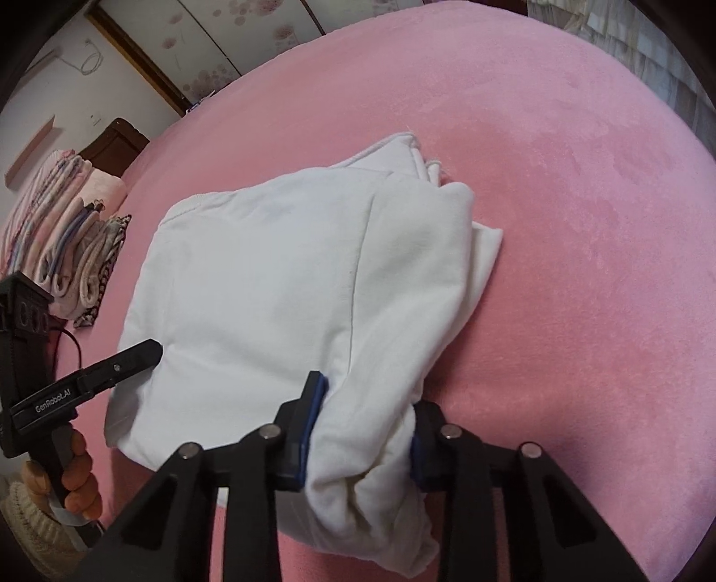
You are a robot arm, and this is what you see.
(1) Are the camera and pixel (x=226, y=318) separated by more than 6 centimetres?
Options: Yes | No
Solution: Yes
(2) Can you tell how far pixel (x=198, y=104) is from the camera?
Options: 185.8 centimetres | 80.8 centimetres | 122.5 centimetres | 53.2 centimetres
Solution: 122.5 centimetres
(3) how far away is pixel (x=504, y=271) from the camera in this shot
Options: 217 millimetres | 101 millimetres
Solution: 101 millimetres
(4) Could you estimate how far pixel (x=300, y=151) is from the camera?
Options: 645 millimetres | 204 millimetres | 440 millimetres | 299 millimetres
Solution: 204 millimetres
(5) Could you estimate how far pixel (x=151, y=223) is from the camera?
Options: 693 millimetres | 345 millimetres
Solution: 345 millimetres
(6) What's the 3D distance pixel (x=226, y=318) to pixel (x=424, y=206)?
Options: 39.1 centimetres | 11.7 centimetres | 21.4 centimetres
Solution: 11.7 centimetres
